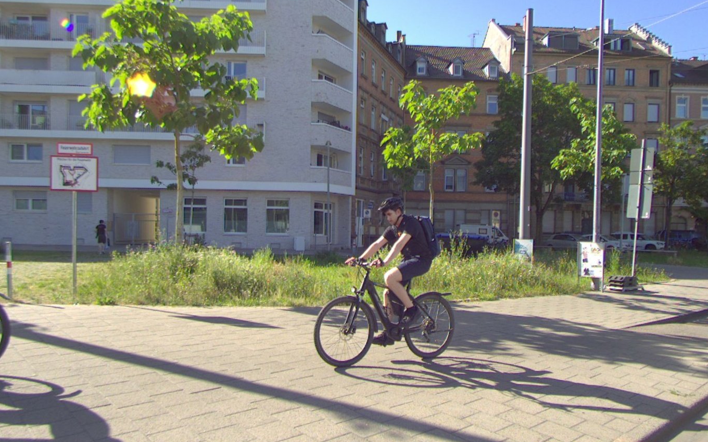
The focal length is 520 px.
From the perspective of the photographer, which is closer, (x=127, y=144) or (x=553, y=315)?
(x=553, y=315)

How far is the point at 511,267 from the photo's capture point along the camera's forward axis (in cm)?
1344

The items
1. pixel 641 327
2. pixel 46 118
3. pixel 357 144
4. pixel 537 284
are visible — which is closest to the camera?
pixel 641 327

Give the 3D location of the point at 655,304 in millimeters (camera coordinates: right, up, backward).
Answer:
(6386, -1712, -11178)

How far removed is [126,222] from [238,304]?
29.4m

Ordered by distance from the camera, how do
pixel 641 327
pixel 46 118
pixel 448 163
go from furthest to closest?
pixel 448 163, pixel 46 118, pixel 641 327

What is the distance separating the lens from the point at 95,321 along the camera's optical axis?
6.70 metres

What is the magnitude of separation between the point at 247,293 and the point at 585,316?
6044mm

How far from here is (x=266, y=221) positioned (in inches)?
1362

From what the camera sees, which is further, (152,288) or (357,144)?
(357,144)

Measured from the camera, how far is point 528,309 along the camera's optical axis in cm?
962

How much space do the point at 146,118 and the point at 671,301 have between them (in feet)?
38.3

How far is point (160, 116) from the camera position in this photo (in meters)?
9.58

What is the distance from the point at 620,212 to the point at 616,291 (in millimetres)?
43140

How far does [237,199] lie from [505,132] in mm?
17899

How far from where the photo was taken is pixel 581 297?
38.2 feet

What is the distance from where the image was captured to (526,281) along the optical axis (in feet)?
42.2

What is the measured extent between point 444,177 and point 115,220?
29.7 metres

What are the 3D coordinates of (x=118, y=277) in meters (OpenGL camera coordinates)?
(-4.68, -1.08, -10.04)

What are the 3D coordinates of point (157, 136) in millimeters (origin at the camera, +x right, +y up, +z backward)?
(-12635, 5216, -32889)

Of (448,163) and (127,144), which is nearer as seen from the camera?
(127,144)

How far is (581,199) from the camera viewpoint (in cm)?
5130

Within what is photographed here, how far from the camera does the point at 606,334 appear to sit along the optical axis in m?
7.62
